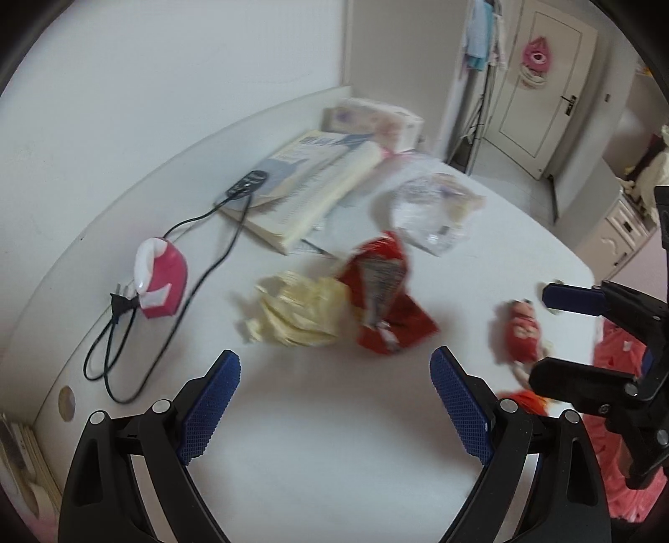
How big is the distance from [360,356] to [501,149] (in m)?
2.916

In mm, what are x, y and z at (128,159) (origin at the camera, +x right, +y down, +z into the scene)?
(-220, -137, 185)

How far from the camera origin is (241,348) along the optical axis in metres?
0.224

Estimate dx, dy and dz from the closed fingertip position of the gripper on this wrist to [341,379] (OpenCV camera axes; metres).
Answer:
(0.008, 0.047, 0.083)

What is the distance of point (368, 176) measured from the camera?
0.326 metres

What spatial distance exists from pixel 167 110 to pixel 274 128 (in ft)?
0.540

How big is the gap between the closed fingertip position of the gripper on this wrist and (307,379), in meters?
0.097

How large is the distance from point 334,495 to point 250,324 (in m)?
0.166

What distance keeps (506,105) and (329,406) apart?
2.943m

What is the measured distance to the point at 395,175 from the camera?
1.143 feet

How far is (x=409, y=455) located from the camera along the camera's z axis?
0.585 feet

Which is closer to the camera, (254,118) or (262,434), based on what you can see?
(262,434)

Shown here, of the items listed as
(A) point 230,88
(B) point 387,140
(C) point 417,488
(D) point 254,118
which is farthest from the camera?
(B) point 387,140

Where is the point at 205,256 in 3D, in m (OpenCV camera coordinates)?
(-0.150, -0.036, 0.276)

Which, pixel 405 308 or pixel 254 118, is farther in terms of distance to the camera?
pixel 254 118

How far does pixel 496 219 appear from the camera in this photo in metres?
0.332

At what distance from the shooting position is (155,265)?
22.5cm

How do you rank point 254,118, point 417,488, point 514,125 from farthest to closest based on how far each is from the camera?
point 514,125 > point 254,118 > point 417,488

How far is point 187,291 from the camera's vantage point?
25.2 centimetres

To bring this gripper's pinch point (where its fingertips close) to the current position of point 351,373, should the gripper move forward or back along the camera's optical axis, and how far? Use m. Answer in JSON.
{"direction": "forward", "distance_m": 0.087}

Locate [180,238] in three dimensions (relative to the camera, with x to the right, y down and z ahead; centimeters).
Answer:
(-20.1, -6.3, 29.0)

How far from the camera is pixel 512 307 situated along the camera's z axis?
0.244 m

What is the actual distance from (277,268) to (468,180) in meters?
0.357

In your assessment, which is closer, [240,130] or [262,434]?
[262,434]

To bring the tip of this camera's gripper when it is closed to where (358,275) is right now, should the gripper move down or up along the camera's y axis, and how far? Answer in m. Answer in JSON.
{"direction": "up", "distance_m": 0.044}

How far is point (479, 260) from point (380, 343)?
183mm

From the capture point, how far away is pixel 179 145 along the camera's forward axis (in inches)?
9.05
